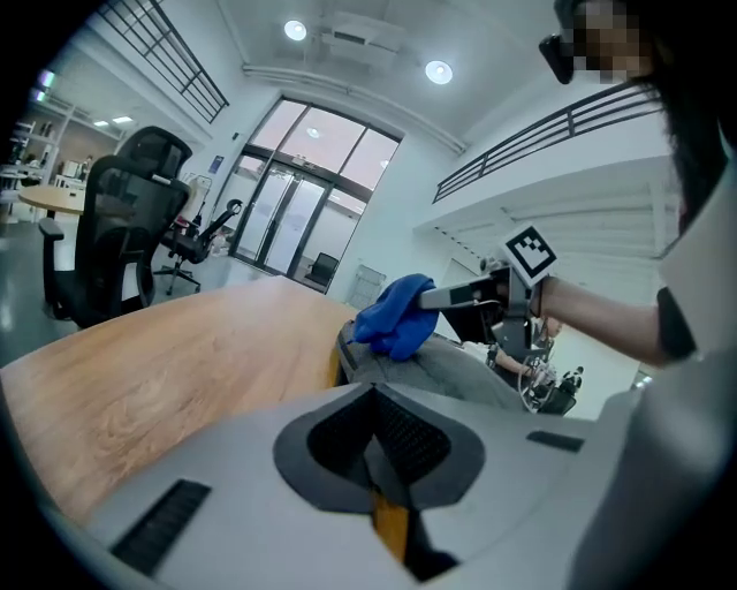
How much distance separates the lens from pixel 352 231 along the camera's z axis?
3914mm

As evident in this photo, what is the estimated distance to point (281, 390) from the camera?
0.232m

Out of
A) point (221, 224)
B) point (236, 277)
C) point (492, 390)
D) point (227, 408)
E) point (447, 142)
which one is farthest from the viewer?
point (447, 142)

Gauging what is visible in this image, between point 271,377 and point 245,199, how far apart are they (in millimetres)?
4940

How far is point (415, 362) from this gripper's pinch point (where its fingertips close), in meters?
0.127

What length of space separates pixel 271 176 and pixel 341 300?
11.514ft

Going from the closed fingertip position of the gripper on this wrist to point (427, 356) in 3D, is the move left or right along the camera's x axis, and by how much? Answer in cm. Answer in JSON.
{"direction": "right", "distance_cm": 7.5}

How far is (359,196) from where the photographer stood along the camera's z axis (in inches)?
149.05

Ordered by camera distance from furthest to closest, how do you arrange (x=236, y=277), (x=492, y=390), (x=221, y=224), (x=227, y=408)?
(x=236, y=277), (x=221, y=224), (x=492, y=390), (x=227, y=408)

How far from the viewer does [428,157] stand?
11.722ft

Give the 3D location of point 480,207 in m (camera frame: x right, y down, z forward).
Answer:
(1.489, -1.202, 1.992)

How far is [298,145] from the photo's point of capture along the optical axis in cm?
335.0

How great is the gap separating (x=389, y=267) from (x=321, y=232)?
180.2 cm

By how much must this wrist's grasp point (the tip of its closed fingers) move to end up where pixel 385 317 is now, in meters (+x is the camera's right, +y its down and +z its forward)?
(0.011, -0.024, 0.126)

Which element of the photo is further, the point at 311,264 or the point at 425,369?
the point at 311,264

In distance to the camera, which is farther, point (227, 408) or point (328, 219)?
point (328, 219)

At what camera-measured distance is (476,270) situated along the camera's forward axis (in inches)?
169.76

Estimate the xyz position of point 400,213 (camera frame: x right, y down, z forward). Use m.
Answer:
(0.664, -1.896, 3.747)

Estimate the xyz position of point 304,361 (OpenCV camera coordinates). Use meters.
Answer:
(-0.136, 0.133, 0.330)

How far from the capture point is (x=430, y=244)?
3.981m

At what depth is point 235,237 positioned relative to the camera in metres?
3.448

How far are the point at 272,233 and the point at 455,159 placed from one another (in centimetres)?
505.1

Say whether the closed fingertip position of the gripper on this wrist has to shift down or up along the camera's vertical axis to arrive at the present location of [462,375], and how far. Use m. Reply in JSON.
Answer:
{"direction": "down", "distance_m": 0.052}

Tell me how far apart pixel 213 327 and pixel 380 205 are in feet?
13.202

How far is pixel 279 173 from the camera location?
3422 mm

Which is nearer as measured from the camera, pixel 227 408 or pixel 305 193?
pixel 227 408

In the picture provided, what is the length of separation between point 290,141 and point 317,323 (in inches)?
204.63
